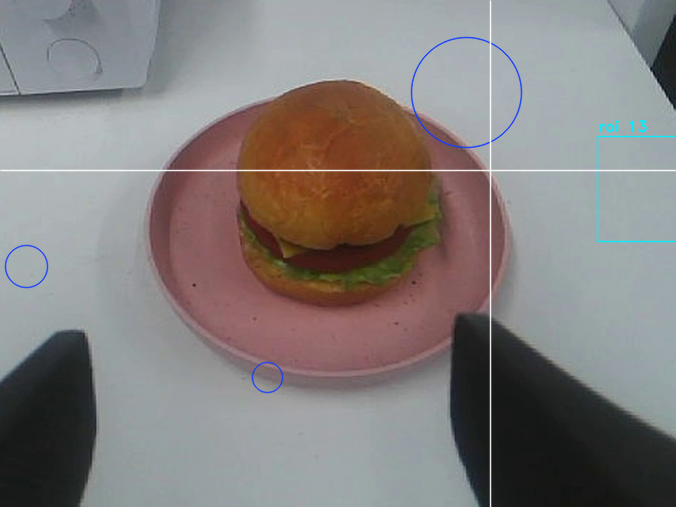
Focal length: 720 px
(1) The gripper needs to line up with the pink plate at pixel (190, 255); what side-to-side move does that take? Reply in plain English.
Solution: Something like 3.4cm to the left.
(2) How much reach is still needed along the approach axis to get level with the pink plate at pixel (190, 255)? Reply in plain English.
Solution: 26.6cm.
